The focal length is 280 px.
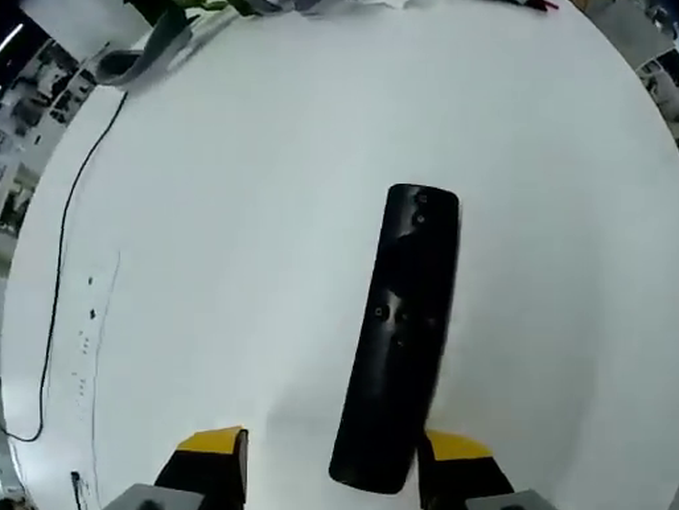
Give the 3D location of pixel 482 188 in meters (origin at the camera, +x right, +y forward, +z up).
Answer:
(0.082, 0.144, 0.041)

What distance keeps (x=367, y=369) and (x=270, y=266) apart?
3.01 inches

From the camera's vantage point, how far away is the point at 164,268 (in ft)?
0.544

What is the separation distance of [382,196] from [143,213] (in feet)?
0.616

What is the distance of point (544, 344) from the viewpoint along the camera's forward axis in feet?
0.366

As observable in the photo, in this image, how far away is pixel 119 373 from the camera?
150mm

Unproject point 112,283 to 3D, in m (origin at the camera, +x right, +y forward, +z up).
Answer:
(-0.188, 0.175, -0.016)

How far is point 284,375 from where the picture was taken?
0.131 meters

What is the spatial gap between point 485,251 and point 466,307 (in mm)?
32

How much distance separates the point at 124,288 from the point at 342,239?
0.568 feet

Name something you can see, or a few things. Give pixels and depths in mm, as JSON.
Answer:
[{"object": "white worktop", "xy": [230, 218], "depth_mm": 166}]

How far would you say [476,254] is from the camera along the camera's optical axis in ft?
0.437

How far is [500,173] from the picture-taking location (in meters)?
0.145

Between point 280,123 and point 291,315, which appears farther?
point 280,123

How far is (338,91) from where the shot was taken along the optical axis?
0.185 metres

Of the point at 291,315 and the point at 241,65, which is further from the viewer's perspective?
the point at 241,65

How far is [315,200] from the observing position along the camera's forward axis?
0.519ft
